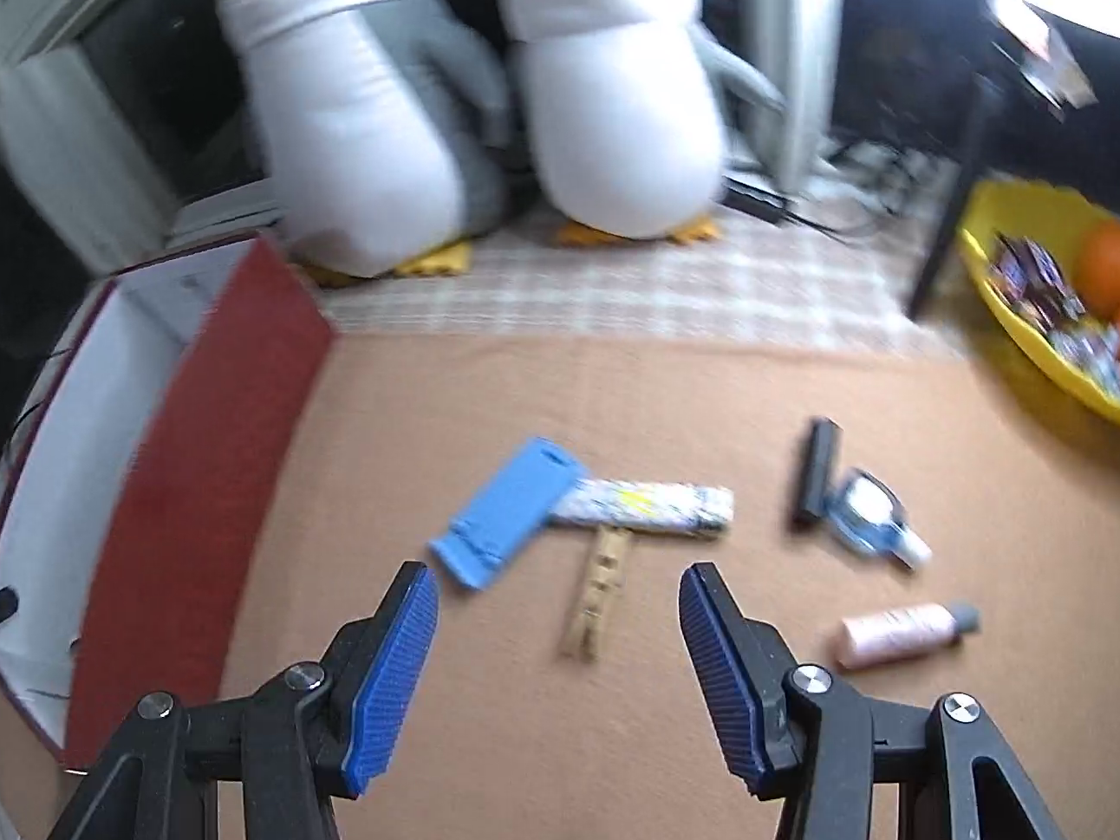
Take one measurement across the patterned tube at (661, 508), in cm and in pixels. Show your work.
Physical size ≈ 8.0 cm
Endpoints: (561, 500), (734, 514)
Size in the image = √((734 - 561)² + (514 - 500)²) = 174 px
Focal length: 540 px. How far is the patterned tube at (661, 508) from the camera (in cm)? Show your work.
Depth = focal length · physical size / size in the image = 540 · 8.0 / 174 = 24.8 cm
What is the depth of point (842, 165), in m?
0.332
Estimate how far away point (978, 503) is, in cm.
21.3
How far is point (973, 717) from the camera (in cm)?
5.6
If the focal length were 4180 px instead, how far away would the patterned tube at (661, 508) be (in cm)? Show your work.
Depth = focal length · physical size / size in the image = 4180 · 8.0 / 174 = 192.2 cm
